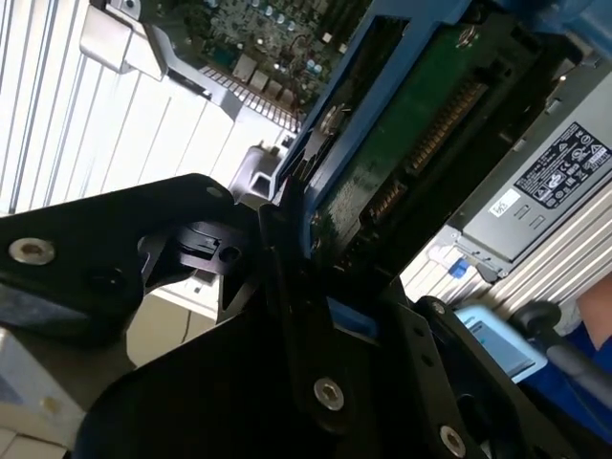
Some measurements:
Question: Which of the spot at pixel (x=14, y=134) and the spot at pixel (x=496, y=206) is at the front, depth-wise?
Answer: The spot at pixel (x=496, y=206).

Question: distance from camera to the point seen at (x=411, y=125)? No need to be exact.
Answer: Approximately 4 in.

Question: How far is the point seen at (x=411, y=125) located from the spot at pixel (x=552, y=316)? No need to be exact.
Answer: Approximately 26 in.

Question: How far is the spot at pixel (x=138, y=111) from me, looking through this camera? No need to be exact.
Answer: Approximately 18 in.

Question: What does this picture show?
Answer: A black gripper holds a green circuit board in a blue frame above a pale ridged surface, with another circuit board and a grey metal unit with a black label nearby.

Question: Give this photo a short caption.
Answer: Black gripper holding a computer part

